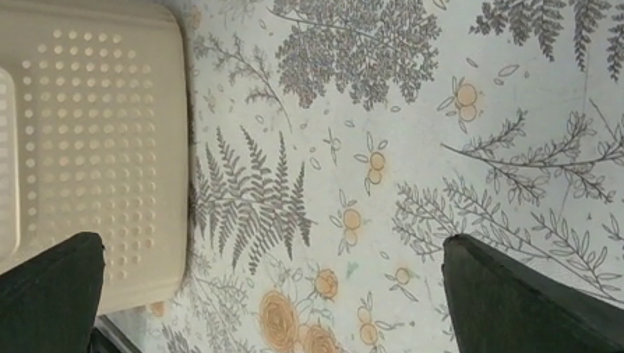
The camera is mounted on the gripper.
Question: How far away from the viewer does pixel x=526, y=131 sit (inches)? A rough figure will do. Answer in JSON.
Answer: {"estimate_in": 10}

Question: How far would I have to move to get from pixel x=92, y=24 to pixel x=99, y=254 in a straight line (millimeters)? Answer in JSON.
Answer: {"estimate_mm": 297}

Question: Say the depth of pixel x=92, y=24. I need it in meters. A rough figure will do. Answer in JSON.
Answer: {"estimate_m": 0.40}

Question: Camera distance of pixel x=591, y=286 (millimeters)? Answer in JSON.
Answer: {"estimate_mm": 231}

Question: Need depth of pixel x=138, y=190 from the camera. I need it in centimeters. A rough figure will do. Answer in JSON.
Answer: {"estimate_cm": 42}

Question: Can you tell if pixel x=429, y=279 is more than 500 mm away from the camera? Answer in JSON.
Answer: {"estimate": false}

